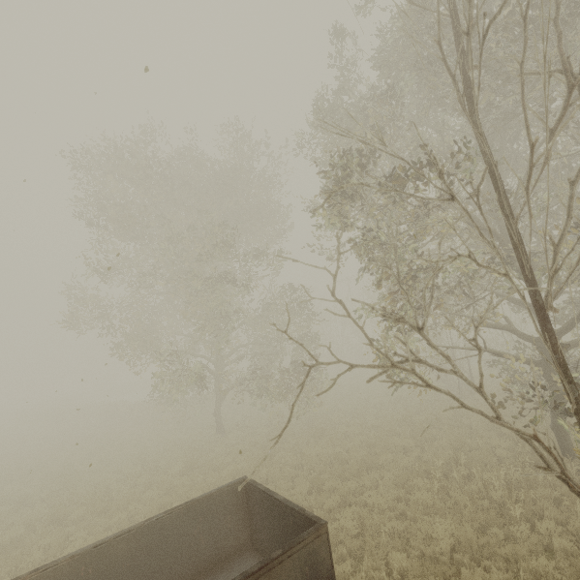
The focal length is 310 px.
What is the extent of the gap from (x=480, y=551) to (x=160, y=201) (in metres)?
18.4

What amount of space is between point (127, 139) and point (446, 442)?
69.8 ft

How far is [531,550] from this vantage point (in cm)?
698

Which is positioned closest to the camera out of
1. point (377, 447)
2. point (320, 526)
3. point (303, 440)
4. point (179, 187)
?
point (320, 526)

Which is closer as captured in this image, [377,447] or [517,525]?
[517,525]

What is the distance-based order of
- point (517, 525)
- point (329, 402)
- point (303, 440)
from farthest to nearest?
point (329, 402) > point (303, 440) > point (517, 525)

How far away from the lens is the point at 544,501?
7948mm

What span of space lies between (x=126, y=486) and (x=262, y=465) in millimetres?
6111

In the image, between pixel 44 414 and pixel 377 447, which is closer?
pixel 377 447

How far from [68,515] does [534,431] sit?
15.0 m

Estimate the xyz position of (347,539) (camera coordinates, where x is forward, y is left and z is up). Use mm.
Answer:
(8038, -1474, -6409)

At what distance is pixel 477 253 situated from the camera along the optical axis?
7912 mm

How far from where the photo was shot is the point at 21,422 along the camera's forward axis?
32.7 meters

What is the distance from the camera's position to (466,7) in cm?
703

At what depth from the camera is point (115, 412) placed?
88.6 ft

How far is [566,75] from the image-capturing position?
3656mm

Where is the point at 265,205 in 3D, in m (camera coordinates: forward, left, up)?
(19.59, 1.52, 5.36)

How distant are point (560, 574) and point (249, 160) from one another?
1909 centimetres

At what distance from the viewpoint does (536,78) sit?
798 cm

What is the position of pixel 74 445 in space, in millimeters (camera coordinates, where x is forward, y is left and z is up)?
(22048, 15073, -10870)

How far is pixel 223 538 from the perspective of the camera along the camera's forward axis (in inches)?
259

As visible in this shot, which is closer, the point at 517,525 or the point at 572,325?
the point at 517,525

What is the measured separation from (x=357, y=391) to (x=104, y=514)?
16979 mm
